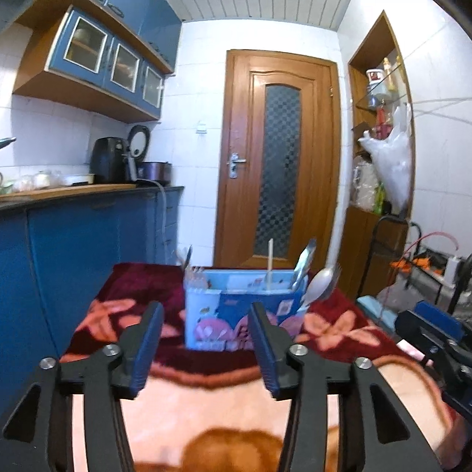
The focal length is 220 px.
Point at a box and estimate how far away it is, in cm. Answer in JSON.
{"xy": [217, 312], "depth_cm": 29.4}
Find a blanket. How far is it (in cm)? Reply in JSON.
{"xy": [205, 412], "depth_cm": 20.6}
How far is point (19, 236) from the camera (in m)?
0.456
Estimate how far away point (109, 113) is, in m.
1.224
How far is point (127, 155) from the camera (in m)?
1.135
